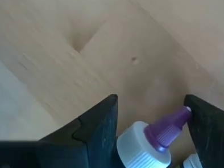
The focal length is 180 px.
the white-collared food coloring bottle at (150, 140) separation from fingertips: 3 cm
